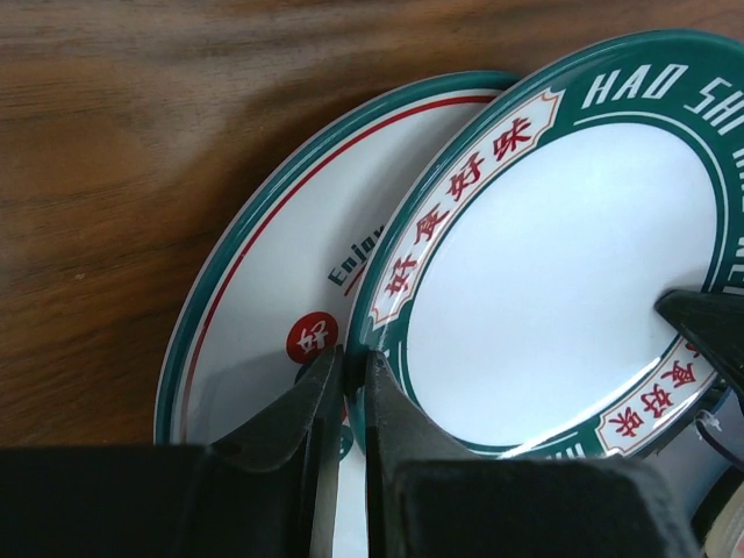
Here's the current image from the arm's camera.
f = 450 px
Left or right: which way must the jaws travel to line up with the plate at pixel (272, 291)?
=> Looks like left.
